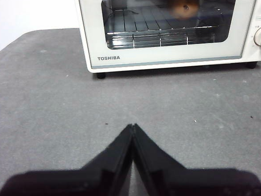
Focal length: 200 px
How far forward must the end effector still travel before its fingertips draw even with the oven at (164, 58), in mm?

277 mm

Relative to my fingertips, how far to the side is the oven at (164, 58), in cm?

right 6.1 cm

